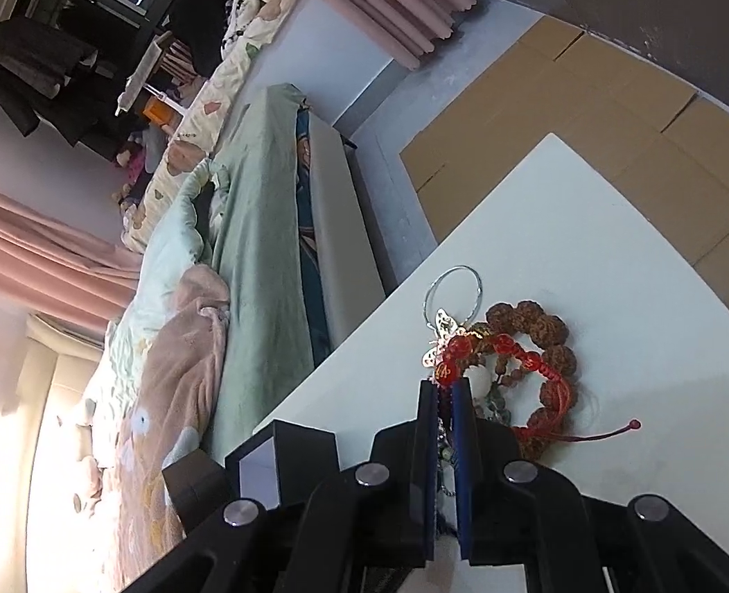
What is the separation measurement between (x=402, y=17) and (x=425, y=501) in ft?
5.285

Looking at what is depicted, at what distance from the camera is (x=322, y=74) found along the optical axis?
1.576 meters

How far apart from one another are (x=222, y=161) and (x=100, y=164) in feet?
5.223

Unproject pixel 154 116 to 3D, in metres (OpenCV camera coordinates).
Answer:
(-0.992, -0.789, 1.657)

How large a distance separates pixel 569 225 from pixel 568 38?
3.427 ft

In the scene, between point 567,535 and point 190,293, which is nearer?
point 567,535

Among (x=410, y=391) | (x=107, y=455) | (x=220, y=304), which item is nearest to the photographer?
(x=410, y=391)

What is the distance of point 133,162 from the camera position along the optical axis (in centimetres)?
240.1

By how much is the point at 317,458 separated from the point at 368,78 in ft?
5.422

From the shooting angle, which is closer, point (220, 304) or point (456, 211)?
point (220, 304)

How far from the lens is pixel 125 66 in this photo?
2135 millimetres

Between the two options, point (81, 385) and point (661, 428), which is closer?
point (661, 428)

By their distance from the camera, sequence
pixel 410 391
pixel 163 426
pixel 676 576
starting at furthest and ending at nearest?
pixel 163 426
pixel 410 391
pixel 676 576

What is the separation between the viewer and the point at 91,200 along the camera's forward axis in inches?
82.32

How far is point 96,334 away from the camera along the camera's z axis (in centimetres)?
225.2

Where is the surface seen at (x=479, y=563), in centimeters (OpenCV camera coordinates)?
(1.9, 5.1, 6.7)

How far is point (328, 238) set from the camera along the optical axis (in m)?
0.967

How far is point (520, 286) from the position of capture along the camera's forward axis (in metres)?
0.256

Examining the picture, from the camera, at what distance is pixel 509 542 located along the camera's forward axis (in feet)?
0.215

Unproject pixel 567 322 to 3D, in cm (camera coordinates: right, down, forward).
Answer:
(11.3, 1.5, 22.0)

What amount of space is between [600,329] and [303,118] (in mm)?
1462

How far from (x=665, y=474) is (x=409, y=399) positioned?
0.187m

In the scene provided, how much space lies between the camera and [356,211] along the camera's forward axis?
1.191 meters
